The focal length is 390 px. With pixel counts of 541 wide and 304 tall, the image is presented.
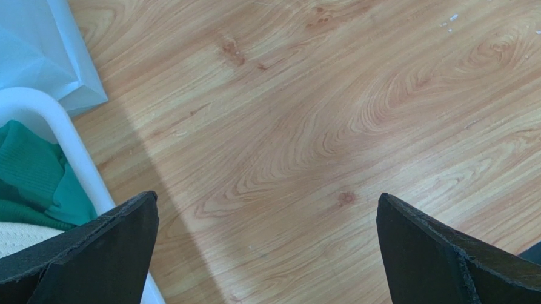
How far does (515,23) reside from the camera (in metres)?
0.369

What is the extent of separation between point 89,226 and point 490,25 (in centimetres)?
39.3

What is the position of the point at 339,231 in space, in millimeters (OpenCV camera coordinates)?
(61, 70, 345)

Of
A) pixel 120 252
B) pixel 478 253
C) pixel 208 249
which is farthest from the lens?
pixel 208 249

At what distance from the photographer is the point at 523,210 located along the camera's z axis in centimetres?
34.6

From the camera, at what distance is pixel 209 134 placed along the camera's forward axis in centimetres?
35.9

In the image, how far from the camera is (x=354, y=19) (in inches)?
14.63

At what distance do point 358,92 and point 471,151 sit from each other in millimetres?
114

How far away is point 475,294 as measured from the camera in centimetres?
7.8

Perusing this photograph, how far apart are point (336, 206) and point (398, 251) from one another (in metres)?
0.226

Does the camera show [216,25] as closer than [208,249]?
No

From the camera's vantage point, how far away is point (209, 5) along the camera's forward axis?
376mm

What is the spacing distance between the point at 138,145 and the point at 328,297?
8.51 inches

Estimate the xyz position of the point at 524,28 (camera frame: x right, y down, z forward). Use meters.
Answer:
(0.239, -0.116, 0.368)

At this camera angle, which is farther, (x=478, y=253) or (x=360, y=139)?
(x=360, y=139)

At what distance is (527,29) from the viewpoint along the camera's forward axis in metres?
0.368

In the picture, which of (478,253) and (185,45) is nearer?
(478,253)

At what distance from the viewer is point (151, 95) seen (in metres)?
0.364

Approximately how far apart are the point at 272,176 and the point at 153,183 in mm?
108

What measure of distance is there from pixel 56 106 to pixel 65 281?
206 millimetres

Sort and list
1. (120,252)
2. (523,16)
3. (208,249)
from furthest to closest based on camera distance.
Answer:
1. (523,16)
2. (208,249)
3. (120,252)

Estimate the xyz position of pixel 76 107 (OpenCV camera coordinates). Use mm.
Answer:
(-170, -39, 341)

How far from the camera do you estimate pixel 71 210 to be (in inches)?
9.04
